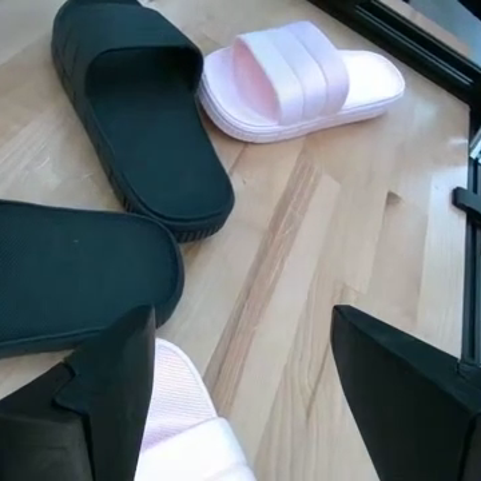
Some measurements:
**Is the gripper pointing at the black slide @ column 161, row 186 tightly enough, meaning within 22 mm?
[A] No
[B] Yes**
A

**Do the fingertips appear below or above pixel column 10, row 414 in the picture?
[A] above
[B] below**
A

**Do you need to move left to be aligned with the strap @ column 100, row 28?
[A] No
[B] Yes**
B

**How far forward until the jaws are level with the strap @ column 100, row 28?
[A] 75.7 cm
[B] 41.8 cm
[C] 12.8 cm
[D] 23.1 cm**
D

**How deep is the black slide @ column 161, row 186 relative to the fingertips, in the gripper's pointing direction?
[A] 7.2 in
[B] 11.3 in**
A

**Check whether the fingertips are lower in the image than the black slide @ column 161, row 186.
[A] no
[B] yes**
B

